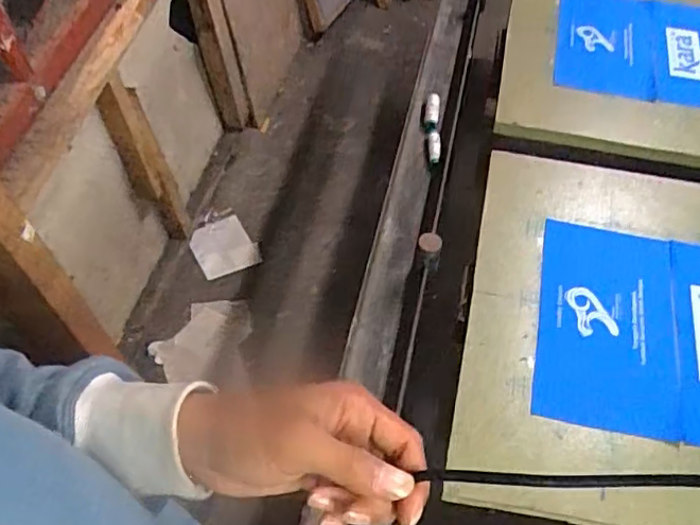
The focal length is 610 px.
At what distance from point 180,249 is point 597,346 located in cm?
121.4

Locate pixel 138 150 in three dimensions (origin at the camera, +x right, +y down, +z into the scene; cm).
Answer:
(-44.8, -23.9, 136.7)

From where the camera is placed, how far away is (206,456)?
0.325 m

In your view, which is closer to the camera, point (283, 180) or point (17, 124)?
point (17, 124)

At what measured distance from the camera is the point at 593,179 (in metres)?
0.765

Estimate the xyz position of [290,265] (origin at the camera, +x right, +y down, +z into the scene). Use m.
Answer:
(-0.157, 0.009, 1.664)

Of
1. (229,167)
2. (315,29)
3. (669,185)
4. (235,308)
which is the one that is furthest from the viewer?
(315,29)

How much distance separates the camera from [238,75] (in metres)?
1.777

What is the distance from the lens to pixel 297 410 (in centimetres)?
32.4

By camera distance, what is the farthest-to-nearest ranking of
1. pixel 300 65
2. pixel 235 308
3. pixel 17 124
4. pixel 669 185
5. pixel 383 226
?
pixel 300 65 → pixel 235 308 → pixel 17 124 → pixel 669 185 → pixel 383 226

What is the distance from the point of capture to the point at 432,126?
0.821 metres

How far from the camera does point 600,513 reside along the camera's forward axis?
20.77 inches

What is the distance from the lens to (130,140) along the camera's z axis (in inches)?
53.24

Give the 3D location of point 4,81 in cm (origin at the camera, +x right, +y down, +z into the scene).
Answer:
(-53.8, -28.4, 102.8)

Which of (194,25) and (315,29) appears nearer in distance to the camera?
(194,25)

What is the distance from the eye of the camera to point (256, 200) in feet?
5.751

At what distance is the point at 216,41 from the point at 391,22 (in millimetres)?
728

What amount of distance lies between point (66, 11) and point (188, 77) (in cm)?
55.8

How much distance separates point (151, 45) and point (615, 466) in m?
1.484

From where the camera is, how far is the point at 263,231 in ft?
5.638

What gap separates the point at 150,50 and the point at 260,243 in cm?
55.1

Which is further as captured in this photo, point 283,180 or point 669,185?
point 283,180

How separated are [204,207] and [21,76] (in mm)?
706
